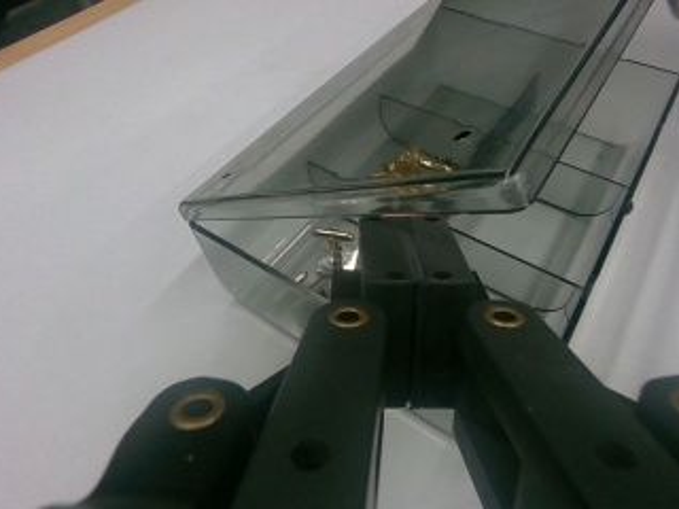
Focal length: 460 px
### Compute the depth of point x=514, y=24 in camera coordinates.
Its depth is about 0.222 metres.

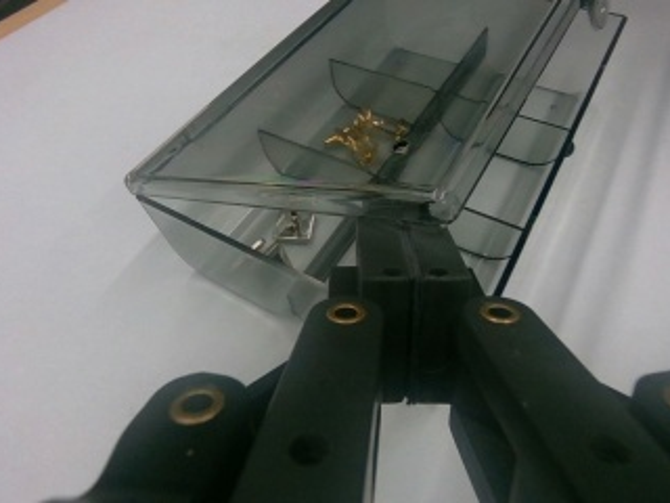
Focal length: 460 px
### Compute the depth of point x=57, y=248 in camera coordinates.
Its depth is about 0.210 metres.

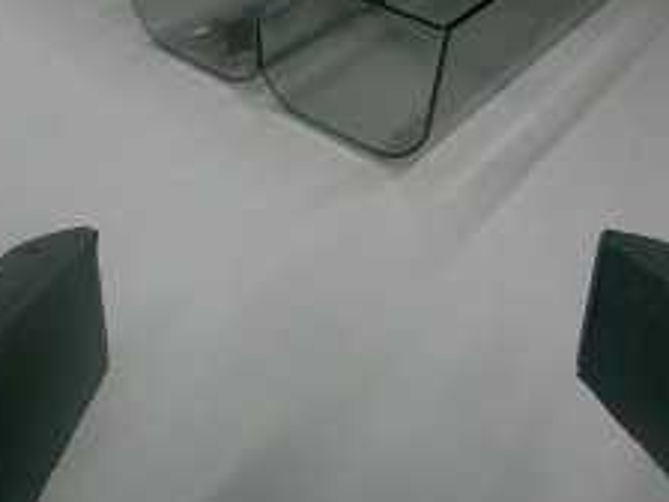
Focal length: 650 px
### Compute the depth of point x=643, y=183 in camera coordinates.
Its depth is about 0.193 metres.

